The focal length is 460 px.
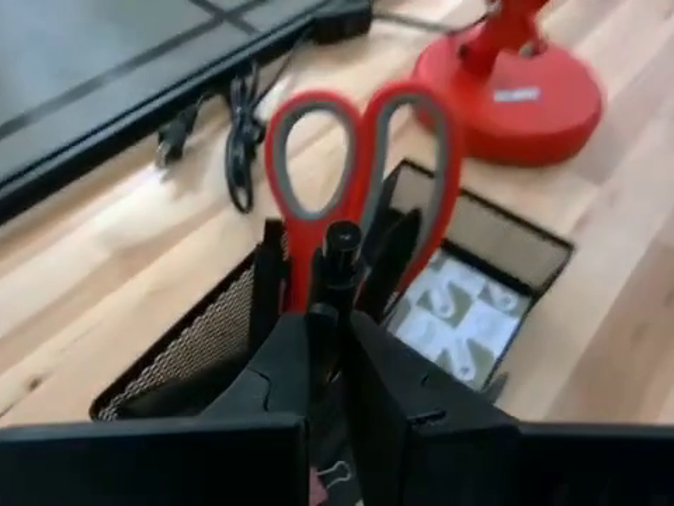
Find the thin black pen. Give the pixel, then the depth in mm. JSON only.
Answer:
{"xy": [337, 260], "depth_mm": 96}

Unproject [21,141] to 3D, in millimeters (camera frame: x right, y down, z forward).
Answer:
(-1060, -376, 1431)

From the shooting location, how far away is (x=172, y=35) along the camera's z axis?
1.86 meters

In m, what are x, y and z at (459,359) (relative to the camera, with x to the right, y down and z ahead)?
(0.065, 0.056, 0.248)

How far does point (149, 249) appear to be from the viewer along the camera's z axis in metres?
0.29

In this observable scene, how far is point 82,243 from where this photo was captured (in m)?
0.29

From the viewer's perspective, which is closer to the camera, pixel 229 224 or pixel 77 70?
pixel 229 224

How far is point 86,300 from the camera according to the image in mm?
264

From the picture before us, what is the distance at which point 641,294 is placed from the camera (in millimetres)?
300

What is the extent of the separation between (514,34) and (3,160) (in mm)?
1602

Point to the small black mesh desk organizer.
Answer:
(516,242)

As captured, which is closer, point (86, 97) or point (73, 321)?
point (73, 321)

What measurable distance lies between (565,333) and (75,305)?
29.3 centimetres

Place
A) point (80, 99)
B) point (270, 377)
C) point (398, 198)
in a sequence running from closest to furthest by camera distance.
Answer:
point (270, 377) → point (398, 198) → point (80, 99)

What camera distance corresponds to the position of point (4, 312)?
0.834ft

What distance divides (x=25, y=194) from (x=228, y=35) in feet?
6.12

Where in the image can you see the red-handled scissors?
(360, 155)

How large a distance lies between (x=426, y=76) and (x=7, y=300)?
0.34 metres

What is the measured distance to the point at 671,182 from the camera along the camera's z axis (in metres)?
0.36

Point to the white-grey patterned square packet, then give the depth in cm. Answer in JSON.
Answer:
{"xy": [451, 312], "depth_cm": 26.1}

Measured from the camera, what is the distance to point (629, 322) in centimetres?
28.8
